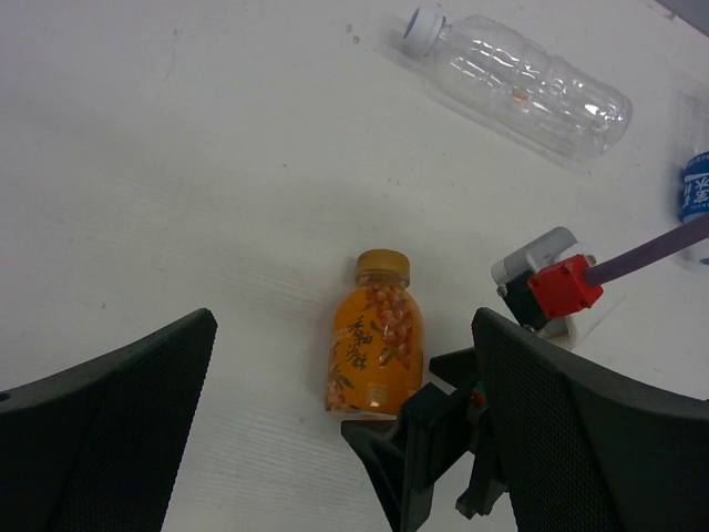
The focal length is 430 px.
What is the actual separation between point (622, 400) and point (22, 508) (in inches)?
4.00

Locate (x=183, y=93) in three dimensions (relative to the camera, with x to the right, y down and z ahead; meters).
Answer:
(-0.129, -0.127, 0.311)

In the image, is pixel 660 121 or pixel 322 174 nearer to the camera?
pixel 322 174

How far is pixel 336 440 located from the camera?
1.038 feet

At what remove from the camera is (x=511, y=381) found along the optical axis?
0.360 ft

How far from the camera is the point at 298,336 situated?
31.6 centimetres

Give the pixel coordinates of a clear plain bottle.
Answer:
(521, 89)

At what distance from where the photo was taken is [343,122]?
0.35 meters

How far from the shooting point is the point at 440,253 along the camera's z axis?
0.36m

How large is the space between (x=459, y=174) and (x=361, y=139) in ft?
0.31

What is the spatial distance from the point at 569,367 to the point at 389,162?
291 mm

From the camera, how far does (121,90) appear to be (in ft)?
0.97

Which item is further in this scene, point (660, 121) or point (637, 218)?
point (660, 121)

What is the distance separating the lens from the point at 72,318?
0.27 meters

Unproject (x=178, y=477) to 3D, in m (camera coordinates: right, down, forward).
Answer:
(-0.119, 0.136, 0.279)

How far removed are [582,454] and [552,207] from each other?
1.247 feet

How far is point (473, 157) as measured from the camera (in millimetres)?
389

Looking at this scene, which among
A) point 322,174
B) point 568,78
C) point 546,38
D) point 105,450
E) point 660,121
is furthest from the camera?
point 660,121
